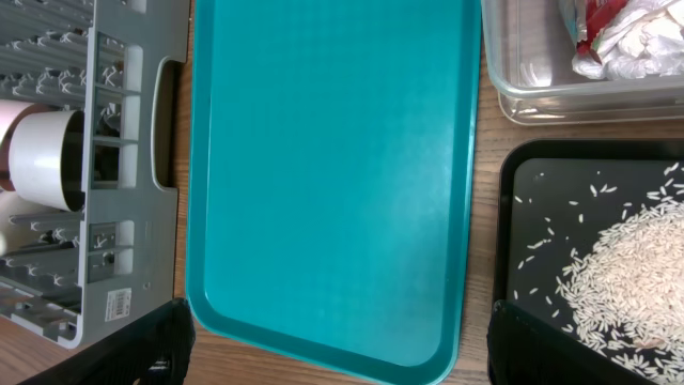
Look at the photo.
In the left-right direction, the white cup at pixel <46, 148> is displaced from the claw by 0.299 m left.
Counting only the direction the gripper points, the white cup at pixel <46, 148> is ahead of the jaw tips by 0.262 m.
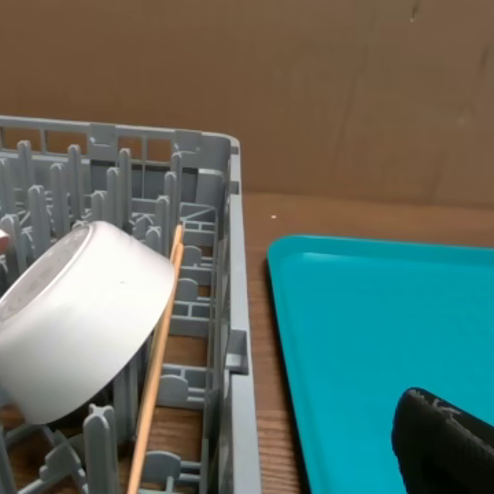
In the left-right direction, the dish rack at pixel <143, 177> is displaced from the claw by 0.045 m left.
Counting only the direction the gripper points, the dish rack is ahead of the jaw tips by 0.427 m.
